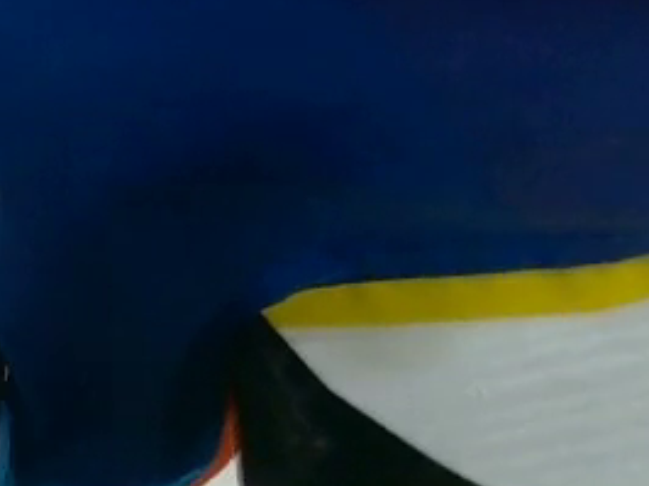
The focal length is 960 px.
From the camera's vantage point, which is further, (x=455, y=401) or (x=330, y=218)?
(x=455, y=401)

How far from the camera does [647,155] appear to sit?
0.126 m

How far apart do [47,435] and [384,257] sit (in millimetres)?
55

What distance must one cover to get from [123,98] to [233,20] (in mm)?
17

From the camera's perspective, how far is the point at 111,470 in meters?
0.142

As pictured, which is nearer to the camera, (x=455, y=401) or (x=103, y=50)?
(x=103, y=50)

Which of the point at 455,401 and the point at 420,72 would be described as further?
the point at 455,401

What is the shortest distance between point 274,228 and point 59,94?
34mm

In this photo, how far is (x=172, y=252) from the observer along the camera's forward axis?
13.1cm

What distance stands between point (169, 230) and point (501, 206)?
1.73 inches

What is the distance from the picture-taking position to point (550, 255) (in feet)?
0.452

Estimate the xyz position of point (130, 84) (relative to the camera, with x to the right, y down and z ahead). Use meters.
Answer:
(-0.025, -0.020, 0.121)

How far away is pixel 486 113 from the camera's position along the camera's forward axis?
0.405 ft

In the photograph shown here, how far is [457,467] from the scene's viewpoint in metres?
0.160

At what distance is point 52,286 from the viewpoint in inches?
5.09

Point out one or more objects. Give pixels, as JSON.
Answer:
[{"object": "orange hem", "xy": [211, 475]}]

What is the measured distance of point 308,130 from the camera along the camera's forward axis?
0.125 meters

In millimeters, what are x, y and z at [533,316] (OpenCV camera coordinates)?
(29, 11, 146)
